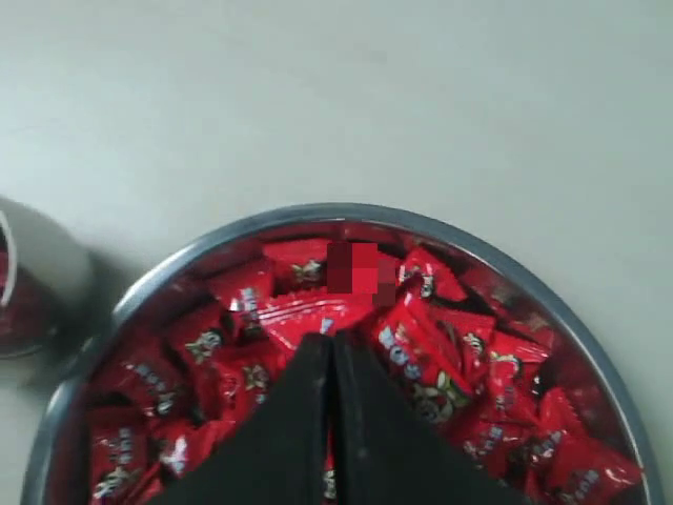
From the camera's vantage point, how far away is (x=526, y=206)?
0.258 m

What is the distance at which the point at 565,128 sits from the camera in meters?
0.268

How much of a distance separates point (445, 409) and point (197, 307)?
113mm

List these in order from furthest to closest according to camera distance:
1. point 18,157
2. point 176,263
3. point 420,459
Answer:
point 18,157 > point 176,263 > point 420,459

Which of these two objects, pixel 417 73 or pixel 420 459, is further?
pixel 417 73

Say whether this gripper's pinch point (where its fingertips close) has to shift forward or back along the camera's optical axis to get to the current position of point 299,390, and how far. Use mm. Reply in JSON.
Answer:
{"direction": "back", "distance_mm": 32}

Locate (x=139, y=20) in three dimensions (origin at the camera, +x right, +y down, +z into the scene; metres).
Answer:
(-0.101, -0.109, 0.270)

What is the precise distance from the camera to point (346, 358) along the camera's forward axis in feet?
0.330

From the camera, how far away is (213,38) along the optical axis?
27.0 cm

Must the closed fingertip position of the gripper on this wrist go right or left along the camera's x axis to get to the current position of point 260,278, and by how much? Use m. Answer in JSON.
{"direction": "left", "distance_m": 0.032}

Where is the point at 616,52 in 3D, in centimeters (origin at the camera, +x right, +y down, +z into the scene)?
(15.1, -9.6, 28.0)

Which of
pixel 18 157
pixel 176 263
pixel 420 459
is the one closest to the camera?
pixel 420 459

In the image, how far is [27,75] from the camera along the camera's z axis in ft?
0.855

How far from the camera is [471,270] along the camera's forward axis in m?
0.216

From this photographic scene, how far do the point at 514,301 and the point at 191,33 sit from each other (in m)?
0.206

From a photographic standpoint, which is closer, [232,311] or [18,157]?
[232,311]

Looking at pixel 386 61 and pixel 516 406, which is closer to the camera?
pixel 516 406

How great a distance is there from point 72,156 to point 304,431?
0.224 metres

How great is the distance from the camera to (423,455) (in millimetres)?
70

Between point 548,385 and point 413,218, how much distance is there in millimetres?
92

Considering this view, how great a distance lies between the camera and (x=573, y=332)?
0.672 feet

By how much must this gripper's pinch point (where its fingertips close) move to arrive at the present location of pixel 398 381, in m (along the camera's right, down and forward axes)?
(0.027, 0.031, 0.096)

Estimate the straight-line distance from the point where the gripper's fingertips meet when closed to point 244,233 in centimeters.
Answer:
10.1

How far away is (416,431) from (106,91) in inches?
9.61

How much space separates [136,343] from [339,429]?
135mm

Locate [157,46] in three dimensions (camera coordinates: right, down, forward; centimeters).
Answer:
(-9.1, -9.4, 26.8)

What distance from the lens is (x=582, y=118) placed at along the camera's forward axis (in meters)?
0.270
